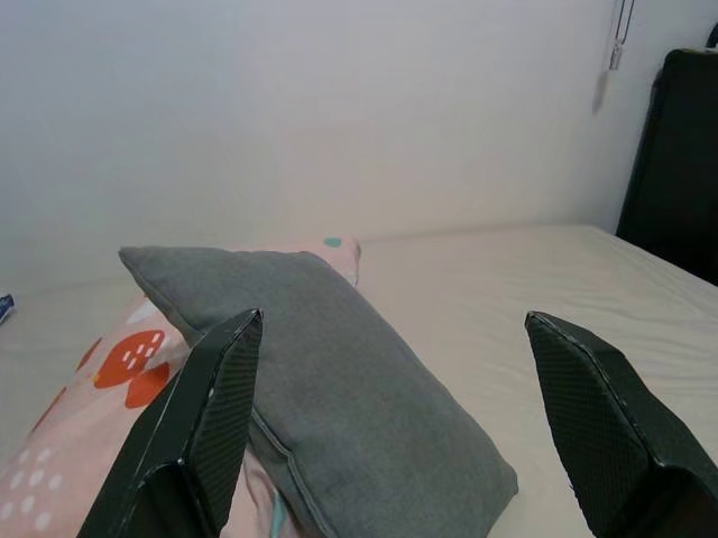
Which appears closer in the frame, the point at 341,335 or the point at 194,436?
the point at 194,436

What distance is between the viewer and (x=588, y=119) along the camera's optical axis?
1.110 meters

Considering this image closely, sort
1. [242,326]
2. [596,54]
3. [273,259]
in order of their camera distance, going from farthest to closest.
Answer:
[596,54], [273,259], [242,326]

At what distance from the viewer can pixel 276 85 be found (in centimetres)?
91.1

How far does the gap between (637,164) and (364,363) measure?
112.0 cm

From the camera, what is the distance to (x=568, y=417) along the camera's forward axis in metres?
0.091

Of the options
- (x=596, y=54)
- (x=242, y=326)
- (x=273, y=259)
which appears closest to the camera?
(x=242, y=326)

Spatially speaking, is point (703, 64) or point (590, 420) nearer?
point (590, 420)

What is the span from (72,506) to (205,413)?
412mm

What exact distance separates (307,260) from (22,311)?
2.484 ft

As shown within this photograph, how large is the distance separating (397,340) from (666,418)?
40.4 centimetres

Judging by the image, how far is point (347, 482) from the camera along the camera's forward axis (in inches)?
13.04

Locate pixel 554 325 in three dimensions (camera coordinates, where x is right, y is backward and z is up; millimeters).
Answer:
(45, -101, -14)

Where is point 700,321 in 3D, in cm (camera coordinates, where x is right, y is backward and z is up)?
(63.3, -80.9, -10.8)

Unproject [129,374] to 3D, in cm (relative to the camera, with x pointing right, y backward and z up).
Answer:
(-24.3, -48.7, -12.3)

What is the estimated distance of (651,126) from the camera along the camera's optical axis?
1.106 meters

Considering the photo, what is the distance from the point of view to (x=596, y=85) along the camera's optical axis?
107.4 centimetres

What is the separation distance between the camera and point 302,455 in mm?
341

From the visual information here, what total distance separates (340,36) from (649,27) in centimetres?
73.3

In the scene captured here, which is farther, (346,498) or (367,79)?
(367,79)

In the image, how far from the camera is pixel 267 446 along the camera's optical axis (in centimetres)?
35.7

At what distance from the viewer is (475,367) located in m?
0.709

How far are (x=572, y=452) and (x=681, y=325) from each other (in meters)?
0.901
